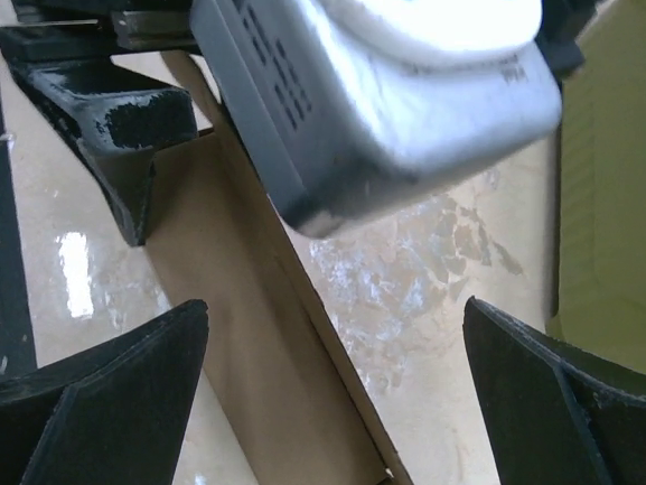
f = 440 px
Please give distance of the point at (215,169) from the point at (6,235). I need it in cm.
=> 16.7 cm
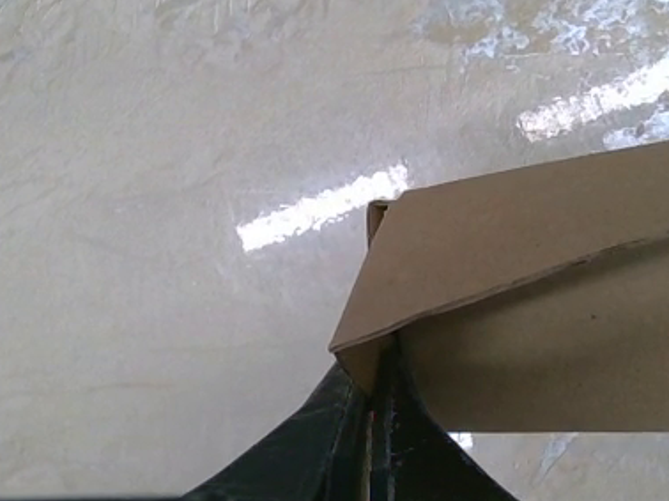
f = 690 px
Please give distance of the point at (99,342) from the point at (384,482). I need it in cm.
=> 22.4 cm
